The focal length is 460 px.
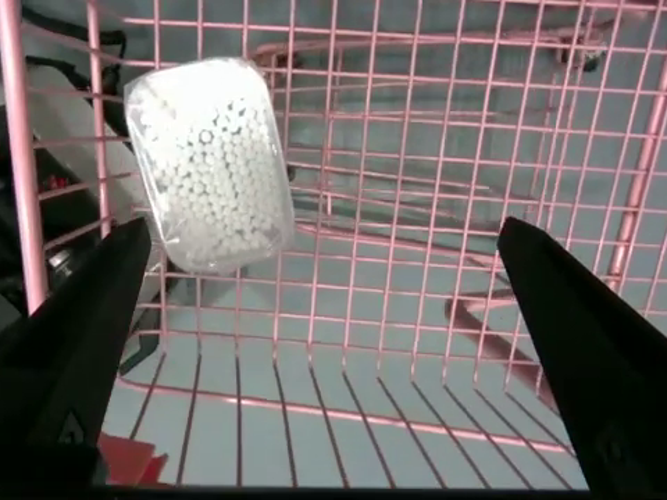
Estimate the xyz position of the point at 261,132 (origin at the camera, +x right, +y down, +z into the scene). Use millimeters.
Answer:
(-32, -52, 198)

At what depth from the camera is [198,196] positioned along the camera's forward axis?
0.654 ft

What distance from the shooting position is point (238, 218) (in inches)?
8.16

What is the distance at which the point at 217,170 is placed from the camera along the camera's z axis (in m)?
0.197

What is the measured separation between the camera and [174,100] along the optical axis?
18.6cm

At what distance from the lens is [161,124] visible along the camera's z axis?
0.187m

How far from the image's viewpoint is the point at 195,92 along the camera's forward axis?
0.187 meters

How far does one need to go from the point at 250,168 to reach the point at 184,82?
0.045 m

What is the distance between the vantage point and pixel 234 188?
202 millimetres

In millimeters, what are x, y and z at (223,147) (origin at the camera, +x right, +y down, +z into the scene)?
(-48, -45, 195)

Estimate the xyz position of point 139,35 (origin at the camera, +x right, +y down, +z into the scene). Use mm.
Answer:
(-346, -385, 779)

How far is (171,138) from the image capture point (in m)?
0.189

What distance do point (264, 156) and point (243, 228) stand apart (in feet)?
0.114

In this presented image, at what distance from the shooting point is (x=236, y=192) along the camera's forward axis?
8.00 inches
